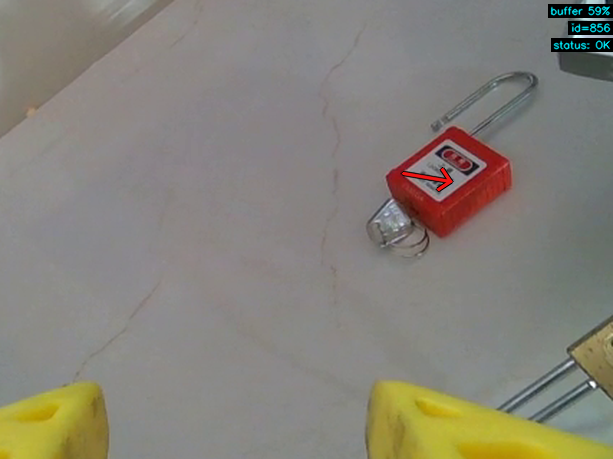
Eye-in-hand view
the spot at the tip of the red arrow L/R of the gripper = right
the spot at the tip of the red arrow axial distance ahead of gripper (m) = 0.179
